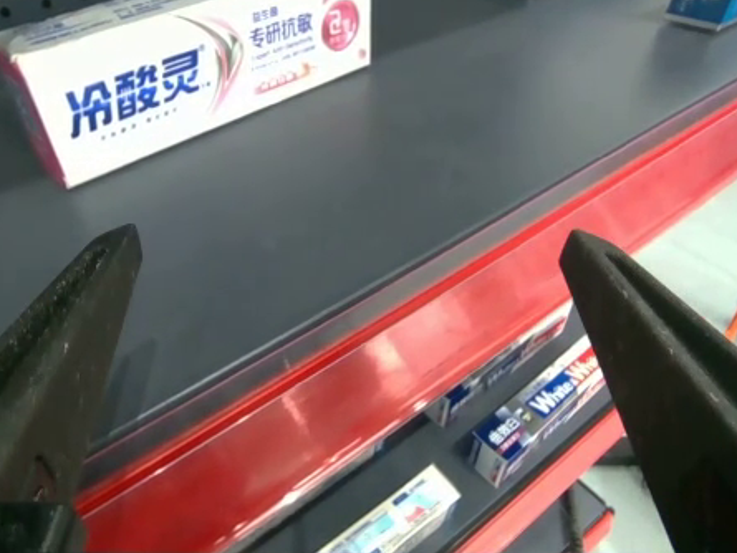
Q1. Now determine: pixel column 224, row 239 or pixel column 9, row 121, which is farther from the camera?
A1. Pixel column 9, row 121

Q2. Work out whether pixel column 638, row 32 or pixel column 385, row 164 is the more distant one.
A2. Pixel column 638, row 32

Q3. i need the depth for pixel column 608, row 490
A3. 1100 millimeters

Q4. From pixel column 224, row 239, how far is pixel column 161, row 343?
A4. 53 millimeters

Q5. What's the camera depth reading for pixel column 80, row 186?
A5. 231 millimeters

Q6. Let me know the depth of pixel column 161, row 343.
A6. 171 millimeters

Q7. What's the distance between pixel column 80, row 186 and pixel column 9, row 121?
A7. 84 millimeters

Q8. Calculate the distance from pixel column 385, row 164 to pixel column 608, row 490.
A8. 1073 millimeters

